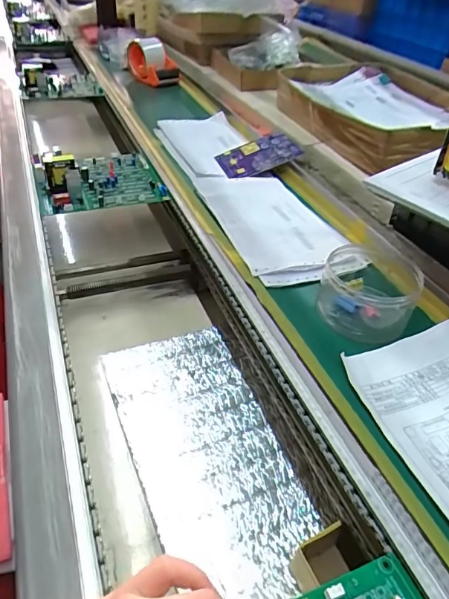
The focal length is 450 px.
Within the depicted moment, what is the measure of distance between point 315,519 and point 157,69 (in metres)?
1.054

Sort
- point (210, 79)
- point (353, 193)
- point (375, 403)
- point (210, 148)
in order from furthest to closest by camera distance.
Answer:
point (210, 79) → point (210, 148) → point (353, 193) → point (375, 403)

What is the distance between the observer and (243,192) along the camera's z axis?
66.9 cm

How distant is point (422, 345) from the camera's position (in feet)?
1.409

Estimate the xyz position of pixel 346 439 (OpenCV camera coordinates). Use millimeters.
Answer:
(98, 112, 357)

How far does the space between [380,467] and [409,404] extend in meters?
0.078

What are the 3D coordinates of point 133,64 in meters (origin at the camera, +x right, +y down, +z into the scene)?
(-0.248, -0.642, 1.216)

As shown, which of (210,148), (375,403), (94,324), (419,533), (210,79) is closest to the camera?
(419,533)

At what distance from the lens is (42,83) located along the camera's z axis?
44.21 inches

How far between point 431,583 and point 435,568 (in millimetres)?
12

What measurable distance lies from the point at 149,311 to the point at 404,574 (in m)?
0.441

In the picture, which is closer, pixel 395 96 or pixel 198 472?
pixel 198 472

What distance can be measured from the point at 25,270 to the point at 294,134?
0.491 metres

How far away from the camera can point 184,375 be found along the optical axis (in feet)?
1.741

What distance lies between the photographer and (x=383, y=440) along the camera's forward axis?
1.160ft

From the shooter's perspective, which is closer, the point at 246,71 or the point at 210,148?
the point at 210,148

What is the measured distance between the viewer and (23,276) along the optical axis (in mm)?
507

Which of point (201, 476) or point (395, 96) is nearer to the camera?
point (201, 476)

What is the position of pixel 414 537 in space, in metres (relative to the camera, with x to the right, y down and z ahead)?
(0.127, 0.159, 0.298)

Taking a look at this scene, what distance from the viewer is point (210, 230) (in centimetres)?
59.2

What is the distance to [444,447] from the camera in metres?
0.353

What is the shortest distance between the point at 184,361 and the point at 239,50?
2.622ft

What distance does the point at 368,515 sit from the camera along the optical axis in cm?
32.8
